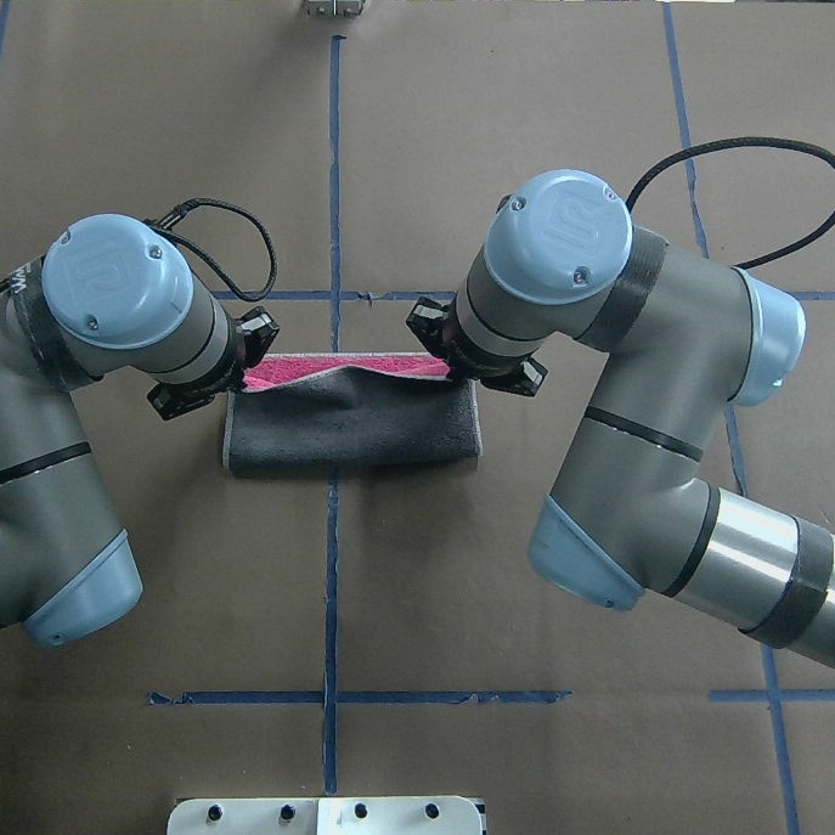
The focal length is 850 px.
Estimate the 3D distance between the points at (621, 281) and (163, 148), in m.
0.635
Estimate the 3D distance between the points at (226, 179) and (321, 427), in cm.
31.5
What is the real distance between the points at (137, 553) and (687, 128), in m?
0.764
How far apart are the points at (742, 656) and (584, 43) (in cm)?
70.9
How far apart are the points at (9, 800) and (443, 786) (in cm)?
37.0
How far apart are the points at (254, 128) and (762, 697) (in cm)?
77.8
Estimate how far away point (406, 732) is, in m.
0.743
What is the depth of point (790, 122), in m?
0.980
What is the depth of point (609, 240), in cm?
47.9
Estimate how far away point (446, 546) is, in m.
0.803
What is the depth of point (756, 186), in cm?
94.6
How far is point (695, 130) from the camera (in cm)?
97.6
